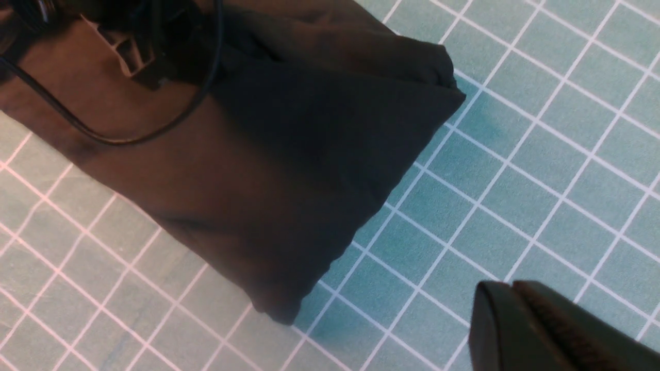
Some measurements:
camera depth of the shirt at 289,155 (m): 0.35
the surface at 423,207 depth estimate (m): 0.36
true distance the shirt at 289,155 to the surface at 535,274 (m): 0.20
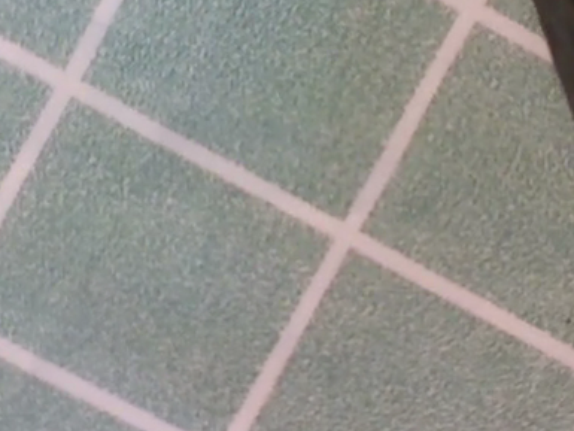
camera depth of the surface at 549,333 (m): 0.21
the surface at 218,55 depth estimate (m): 0.20
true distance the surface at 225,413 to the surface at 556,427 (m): 0.05
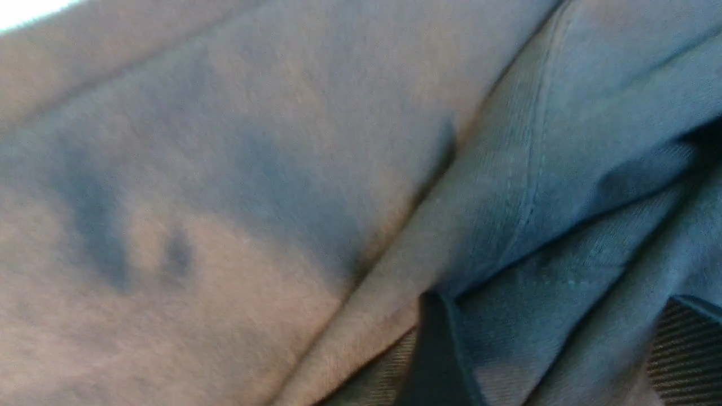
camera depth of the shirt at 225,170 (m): 0.11
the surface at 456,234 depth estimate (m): 0.11
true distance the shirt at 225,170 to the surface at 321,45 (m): 0.04
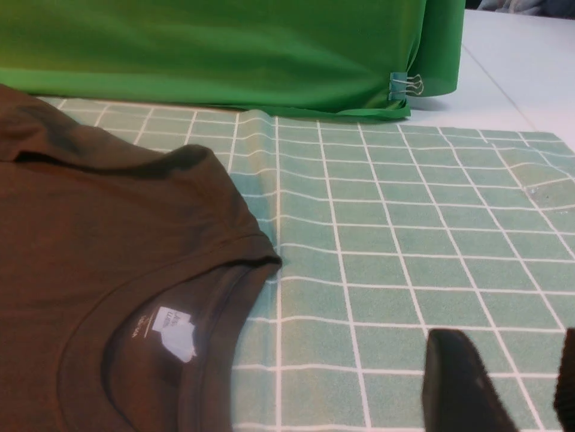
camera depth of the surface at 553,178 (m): 0.54
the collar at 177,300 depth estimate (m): 0.36
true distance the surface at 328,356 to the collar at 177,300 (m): 0.11
